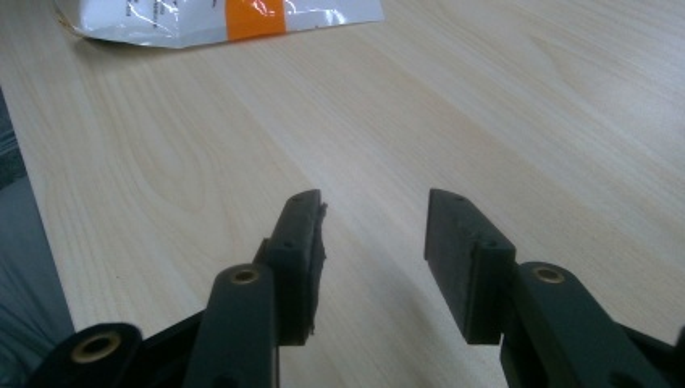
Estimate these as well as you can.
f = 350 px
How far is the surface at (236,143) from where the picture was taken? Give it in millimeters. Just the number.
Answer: 175
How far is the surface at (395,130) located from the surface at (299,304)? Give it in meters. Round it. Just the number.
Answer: 0.12
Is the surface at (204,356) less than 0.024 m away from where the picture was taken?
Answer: no
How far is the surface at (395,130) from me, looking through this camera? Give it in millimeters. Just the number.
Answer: 171
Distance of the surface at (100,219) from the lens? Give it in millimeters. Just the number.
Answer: 159
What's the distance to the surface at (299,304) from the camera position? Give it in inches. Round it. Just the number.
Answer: 3
